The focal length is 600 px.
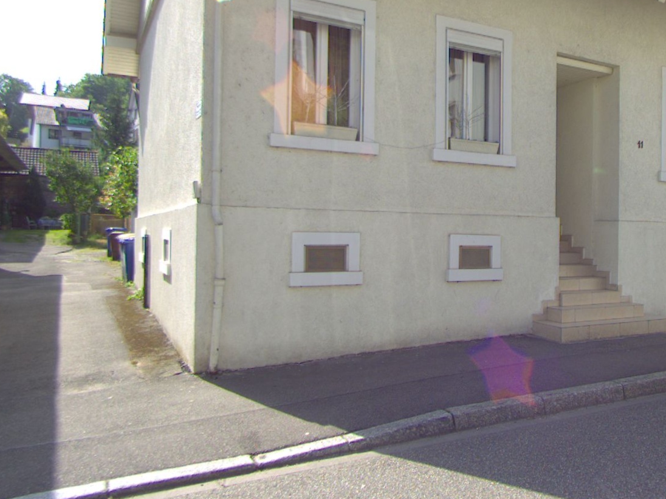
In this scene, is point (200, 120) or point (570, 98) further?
point (570, 98)

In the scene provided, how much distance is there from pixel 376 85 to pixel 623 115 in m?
4.33

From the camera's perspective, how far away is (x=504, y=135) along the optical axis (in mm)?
7988

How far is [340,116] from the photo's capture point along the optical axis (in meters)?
7.87

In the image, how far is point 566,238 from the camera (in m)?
9.67

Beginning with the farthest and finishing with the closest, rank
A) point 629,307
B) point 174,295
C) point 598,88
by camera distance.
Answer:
point 598,88
point 629,307
point 174,295

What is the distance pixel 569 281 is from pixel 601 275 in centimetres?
67

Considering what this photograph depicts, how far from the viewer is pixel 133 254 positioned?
13052 millimetres

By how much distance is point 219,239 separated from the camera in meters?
6.63

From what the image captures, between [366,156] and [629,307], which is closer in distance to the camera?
[366,156]

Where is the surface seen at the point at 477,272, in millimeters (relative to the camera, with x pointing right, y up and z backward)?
(1925, -292, -7788)

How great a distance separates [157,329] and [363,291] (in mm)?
3083

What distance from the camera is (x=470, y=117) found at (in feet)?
26.5

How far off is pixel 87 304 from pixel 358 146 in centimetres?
630

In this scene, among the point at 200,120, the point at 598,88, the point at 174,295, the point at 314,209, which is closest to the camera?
the point at 200,120

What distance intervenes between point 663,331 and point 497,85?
4146 millimetres

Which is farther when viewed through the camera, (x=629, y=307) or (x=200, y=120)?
(x=629, y=307)

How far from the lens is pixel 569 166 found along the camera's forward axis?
959 cm

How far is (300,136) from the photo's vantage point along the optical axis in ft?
22.5

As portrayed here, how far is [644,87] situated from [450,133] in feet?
11.5

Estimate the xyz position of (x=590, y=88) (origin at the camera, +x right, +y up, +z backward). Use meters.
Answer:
(4.20, 2.53, -9.19)

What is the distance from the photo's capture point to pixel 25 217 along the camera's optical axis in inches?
1703

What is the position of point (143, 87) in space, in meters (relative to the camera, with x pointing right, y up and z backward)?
(-3.50, 2.95, -11.80)
